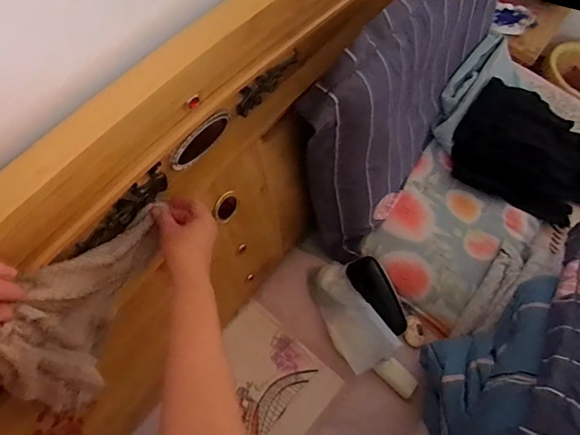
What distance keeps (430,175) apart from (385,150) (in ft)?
0.99

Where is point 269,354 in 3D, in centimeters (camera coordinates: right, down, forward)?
(-4.1, 27.3, 90.0)

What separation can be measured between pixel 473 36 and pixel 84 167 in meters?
0.94

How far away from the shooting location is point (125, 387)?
661 millimetres

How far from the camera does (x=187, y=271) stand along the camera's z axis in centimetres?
46.2

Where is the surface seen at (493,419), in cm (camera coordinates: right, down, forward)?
(29.8, 29.7, 66.8)

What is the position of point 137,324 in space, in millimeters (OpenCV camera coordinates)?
(-215, 151, 634)

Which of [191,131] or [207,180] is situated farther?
[207,180]

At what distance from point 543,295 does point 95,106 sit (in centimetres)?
77.1

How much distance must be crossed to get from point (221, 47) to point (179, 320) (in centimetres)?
27.8

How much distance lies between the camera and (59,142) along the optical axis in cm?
38.2

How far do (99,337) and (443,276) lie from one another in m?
0.68

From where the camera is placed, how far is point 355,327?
2.923 feet

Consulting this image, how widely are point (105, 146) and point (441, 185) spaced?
83.7 cm

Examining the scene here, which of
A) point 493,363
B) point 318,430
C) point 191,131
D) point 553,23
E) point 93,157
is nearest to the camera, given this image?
point 93,157

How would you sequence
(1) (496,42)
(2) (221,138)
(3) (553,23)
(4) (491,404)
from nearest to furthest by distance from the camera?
(2) (221,138)
(4) (491,404)
(1) (496,42)
(3) (553,23)

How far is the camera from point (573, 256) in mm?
834

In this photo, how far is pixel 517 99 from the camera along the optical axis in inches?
44.50

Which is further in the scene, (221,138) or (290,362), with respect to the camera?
(290,362)

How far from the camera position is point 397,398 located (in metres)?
0.88

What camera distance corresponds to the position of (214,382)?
377mm

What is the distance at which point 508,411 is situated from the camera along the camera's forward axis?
64.2cm

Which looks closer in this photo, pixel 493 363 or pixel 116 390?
pixel 116 390
